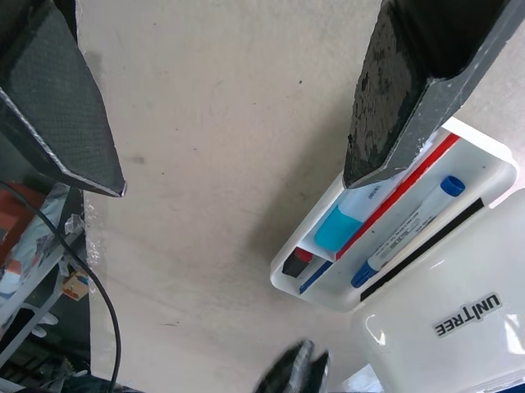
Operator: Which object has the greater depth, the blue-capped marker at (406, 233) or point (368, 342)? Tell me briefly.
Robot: Point (368, 342), I'd say.
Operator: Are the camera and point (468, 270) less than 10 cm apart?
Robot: no
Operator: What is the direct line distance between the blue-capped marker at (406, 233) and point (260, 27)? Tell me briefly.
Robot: roughly 16.7 cm
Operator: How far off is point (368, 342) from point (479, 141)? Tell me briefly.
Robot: Roughly 18.7 cm in a straight line.
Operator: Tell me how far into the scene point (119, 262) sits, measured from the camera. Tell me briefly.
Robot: Somewhere near 34.6 cm.
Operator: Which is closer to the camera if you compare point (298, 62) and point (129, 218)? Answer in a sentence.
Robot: Point (298, 62) is closest.
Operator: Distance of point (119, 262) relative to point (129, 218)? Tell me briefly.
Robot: Somewhere around 7.8 cm.
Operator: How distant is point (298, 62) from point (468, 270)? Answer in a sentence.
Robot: It's about 16.2 cm.
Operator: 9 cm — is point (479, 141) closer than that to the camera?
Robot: no
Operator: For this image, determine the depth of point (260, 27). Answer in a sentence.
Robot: It's about 16.9 cm away.
